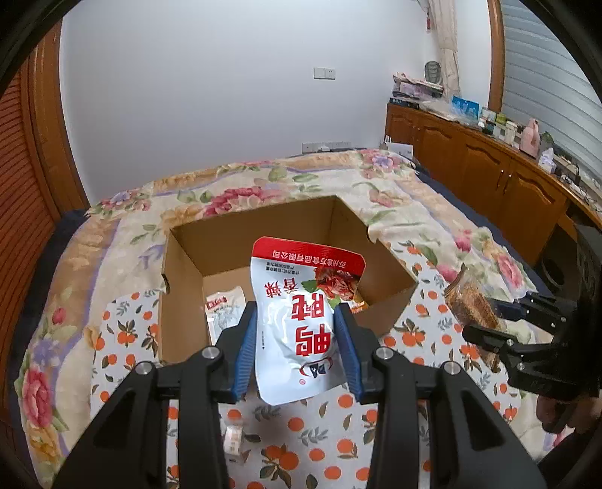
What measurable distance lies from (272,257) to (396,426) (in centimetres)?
10.5

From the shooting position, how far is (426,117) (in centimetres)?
127.0

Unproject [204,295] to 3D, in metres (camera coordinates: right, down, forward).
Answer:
(-0.171, 0.083, 0.392)

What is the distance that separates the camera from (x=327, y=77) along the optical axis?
135.6 cm

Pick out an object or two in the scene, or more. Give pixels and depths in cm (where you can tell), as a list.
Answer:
- small wrapped snack (233, 444)
- open cardboard box (184, 260): 36.0 cm
- orange packet (358, 305)
- white snack packet (222, 305): 37.1 cm

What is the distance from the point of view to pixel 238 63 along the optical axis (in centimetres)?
112.8

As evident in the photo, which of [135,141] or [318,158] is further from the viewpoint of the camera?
[135,141]

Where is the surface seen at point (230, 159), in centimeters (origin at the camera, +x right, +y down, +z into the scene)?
(-50.9, -67.0, 157.9)

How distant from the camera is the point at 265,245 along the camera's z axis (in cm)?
13.1

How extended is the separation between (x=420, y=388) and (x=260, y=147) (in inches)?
69.56

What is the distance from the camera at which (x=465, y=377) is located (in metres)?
0.056

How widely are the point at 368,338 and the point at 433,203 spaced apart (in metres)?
0.805

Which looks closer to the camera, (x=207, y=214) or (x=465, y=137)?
(x=207, y=214)

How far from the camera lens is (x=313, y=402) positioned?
26.2 cm

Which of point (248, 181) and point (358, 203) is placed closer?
point (358, 203)

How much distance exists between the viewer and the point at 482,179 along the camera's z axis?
100.5 centimetres

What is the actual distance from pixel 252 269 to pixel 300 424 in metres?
0.242

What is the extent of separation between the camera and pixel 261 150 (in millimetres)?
1613
